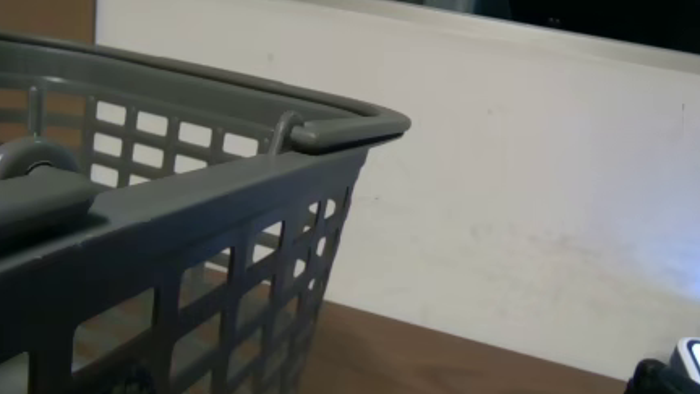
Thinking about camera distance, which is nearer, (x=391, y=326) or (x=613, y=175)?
(x=613, y=175)

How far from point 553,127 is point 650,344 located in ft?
0.911

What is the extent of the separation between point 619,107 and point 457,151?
179mm

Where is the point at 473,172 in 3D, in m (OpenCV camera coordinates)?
(0.143, -0.028, 0.599)

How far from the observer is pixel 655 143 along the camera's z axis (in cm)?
53.8

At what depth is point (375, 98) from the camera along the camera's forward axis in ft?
2.013

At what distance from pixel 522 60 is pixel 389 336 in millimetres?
346

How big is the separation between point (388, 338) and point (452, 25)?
1.196 ft

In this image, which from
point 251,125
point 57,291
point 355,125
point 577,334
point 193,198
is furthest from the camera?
point 577,334

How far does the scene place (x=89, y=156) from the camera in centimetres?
38.6

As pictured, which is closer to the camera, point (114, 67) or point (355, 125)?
point (355, 125)

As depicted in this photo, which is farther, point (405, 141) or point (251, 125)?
point (405, 141)

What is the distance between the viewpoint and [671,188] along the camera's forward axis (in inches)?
21.33

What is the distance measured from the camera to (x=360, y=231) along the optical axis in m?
0.654

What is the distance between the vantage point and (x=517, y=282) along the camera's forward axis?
612 mm

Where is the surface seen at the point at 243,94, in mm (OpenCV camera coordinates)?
(-68, -66, 346)

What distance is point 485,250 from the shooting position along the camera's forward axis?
61.5 cm

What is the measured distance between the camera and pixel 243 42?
644 mm

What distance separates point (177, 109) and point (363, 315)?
1.264 ft

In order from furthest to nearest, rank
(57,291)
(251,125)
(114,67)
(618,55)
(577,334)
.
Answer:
(577,334) → (618,55) → (114,67) → (251,125) → (57,291)

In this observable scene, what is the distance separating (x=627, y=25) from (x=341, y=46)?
321 mm

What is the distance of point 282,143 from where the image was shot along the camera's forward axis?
0.171 meters

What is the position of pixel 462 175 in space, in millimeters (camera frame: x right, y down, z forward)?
(131, -24, 604)
